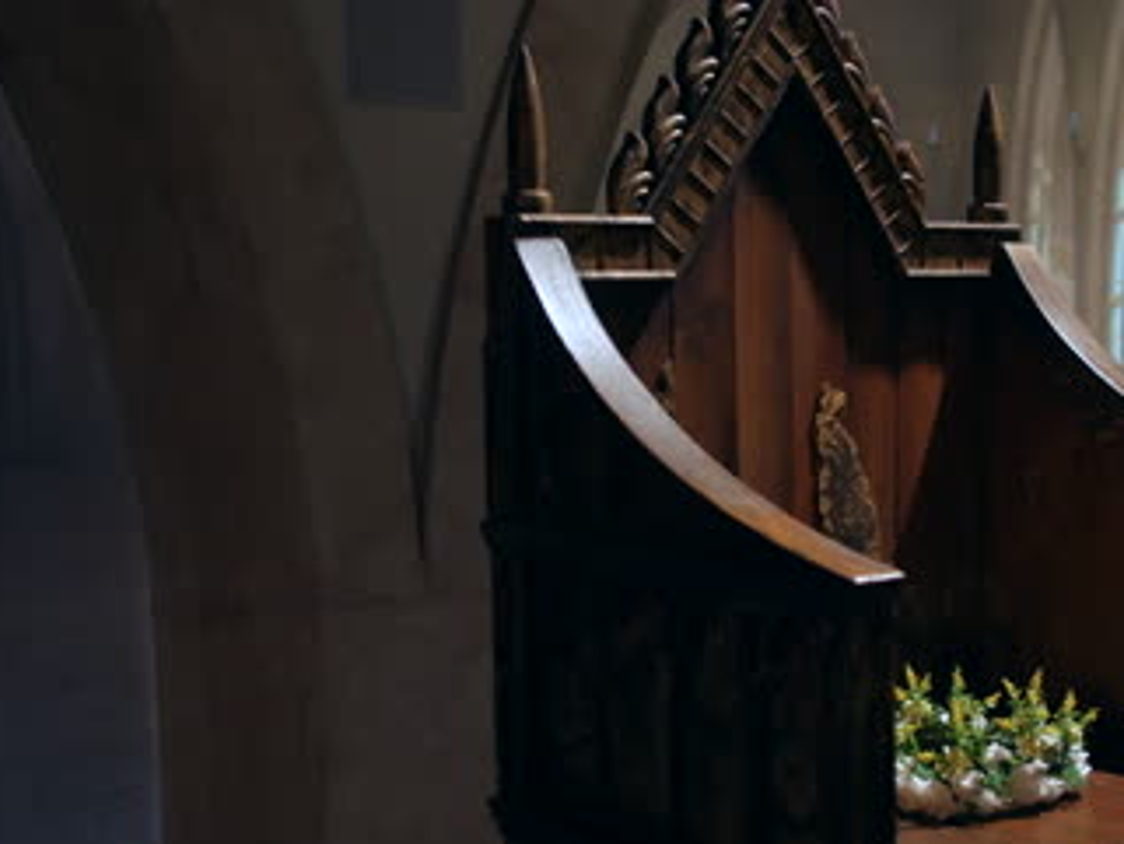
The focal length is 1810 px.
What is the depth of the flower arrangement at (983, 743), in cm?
202.9
